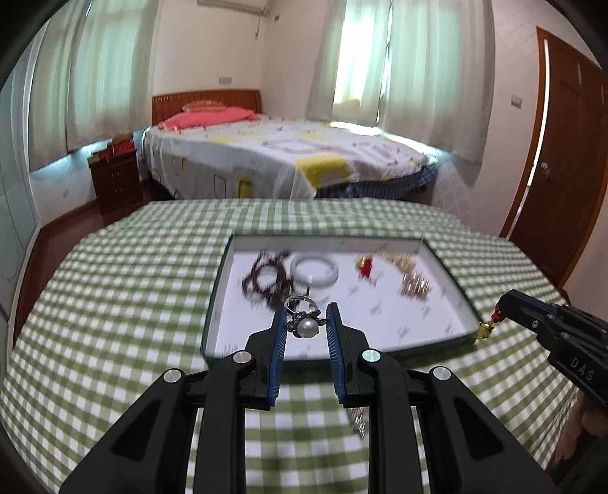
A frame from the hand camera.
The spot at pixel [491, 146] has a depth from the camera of 1155 millimetres.
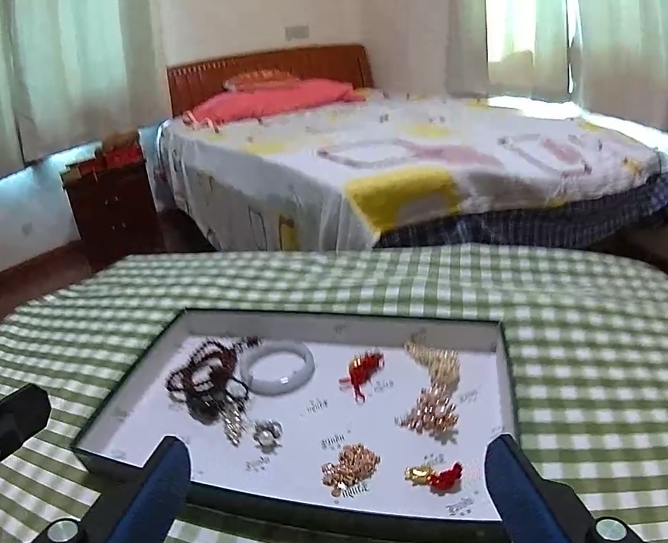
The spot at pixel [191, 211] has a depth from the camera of 1855 millimetres.
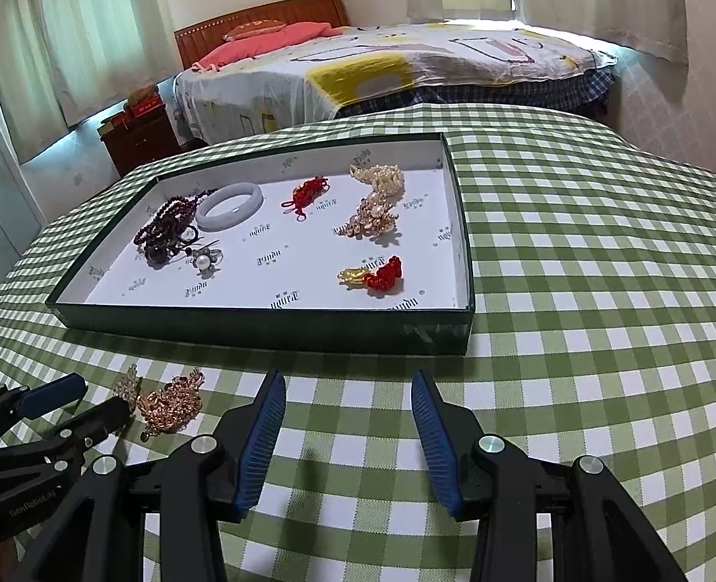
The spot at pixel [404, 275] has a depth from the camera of 211 millimetres.
